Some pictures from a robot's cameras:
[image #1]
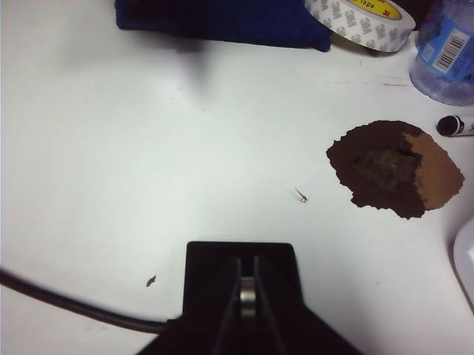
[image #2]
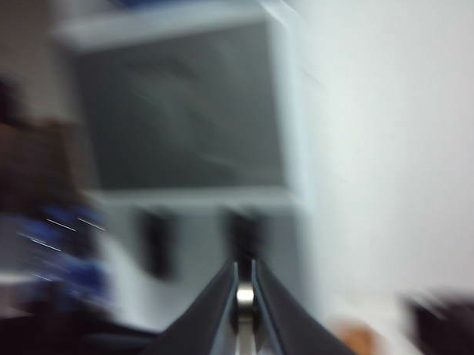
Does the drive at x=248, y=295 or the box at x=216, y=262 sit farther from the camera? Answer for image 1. box
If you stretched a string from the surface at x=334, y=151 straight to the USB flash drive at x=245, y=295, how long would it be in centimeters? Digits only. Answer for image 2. 47.5
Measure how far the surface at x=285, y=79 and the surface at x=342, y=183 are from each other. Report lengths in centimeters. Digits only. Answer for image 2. 29.0
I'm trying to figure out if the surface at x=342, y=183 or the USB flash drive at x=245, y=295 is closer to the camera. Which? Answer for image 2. USB flash drive at x=245, y=295
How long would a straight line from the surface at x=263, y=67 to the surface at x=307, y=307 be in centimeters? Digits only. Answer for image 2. 22.6
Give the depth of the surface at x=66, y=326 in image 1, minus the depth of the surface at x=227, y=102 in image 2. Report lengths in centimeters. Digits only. -17.5
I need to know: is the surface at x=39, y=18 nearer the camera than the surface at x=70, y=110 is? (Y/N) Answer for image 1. N
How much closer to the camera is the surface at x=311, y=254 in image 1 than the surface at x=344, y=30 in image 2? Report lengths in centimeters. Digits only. 32.9
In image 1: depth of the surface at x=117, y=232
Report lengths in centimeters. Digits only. 17.0
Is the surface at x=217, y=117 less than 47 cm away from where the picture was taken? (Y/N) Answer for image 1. Y
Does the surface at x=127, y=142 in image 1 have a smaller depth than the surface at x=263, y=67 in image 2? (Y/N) Y
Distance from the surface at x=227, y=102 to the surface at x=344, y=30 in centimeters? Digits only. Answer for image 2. 29.2
